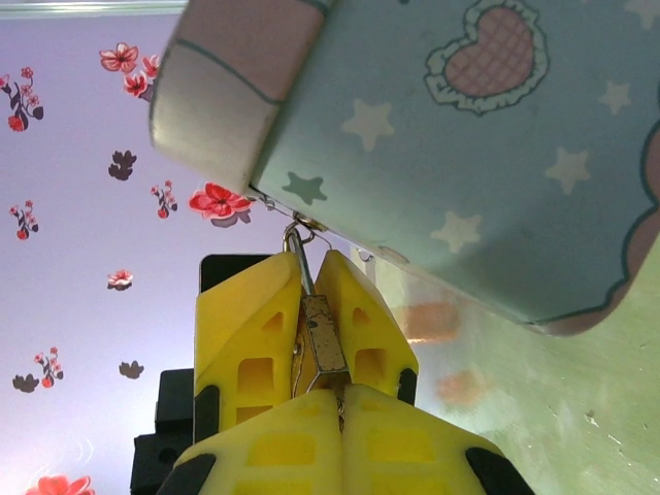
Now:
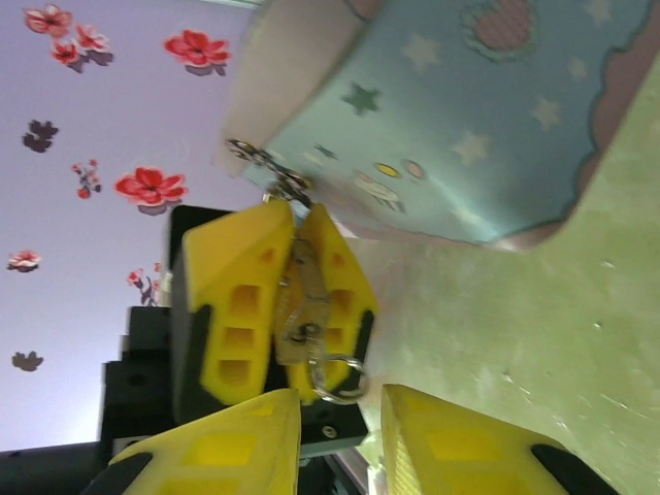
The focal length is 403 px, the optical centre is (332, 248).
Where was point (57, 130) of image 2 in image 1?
[136, 158]
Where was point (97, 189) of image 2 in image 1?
[174, 208]
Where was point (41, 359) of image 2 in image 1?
[142, 367]
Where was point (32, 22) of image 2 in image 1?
[107, 62]
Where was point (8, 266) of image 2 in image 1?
[108, 286]
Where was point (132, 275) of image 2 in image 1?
hidden
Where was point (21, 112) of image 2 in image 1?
[104, 147]
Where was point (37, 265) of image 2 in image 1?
[130, 283]
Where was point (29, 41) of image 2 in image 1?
[106, 81]
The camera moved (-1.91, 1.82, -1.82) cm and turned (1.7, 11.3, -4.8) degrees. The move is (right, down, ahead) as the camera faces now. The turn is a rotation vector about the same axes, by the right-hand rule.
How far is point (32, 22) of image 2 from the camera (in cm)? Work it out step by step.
In image 1: (107, 62)
Lens distortion: small
Corrected for the turn = (107, 62) rotated by (-1.7, -11.3, 4.8) degrees = (12, 27)
Disparity in x = 12 - 32 = -20 px
Pixels from centre = 12 - 332 = -320 px
Depth = (focal length · move right - pixels from centre · move ahead) / disparity = (403 · (-1.91) - (-320) · (-1.82)) / (-20) = (-769.73 - 582.4) / (-20) = -1352.13 / (-20) = 67.6 cm
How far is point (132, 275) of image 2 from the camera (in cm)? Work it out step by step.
In image 1: hidden, so can't triangulate
Depth by eye ≈ 69.8 cm
